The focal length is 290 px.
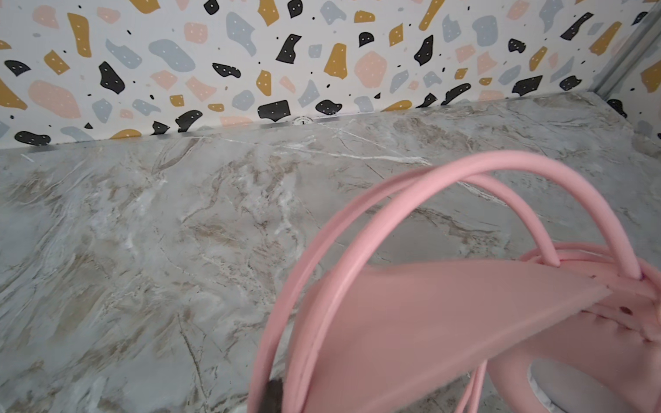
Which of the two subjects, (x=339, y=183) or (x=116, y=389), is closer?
(x=116, y=389)

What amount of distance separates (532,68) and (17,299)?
86.8 cm

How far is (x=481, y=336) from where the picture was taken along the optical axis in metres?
0.072

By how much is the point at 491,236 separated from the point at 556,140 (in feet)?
0.842

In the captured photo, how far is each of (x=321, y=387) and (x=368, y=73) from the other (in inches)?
21.10

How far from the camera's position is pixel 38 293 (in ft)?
0.959

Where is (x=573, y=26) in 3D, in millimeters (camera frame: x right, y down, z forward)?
(406, -283, 582)

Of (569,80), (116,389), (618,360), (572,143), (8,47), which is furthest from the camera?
(569,80)

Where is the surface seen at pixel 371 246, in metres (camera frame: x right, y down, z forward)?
(0.010, 0.010, 0.075)

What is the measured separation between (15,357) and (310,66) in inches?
20.34

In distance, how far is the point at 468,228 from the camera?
16.42 inches

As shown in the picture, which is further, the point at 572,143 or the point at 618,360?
the point at 572,143

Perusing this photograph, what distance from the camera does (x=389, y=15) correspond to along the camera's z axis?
47.9 cm

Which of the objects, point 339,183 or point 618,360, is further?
point 339,183

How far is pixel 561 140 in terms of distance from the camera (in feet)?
1.818

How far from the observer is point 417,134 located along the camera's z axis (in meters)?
0.529

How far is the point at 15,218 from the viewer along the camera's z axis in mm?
345

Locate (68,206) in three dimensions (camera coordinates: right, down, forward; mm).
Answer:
(-362, 0, 366)

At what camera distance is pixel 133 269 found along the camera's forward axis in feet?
1.063

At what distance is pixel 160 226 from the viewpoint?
363mm

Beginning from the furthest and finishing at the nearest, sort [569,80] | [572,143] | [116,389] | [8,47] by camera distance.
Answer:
[569,80]
[572,143]
[8,47]
[116,389]

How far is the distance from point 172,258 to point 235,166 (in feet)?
0.534

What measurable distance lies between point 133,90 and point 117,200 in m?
0.168
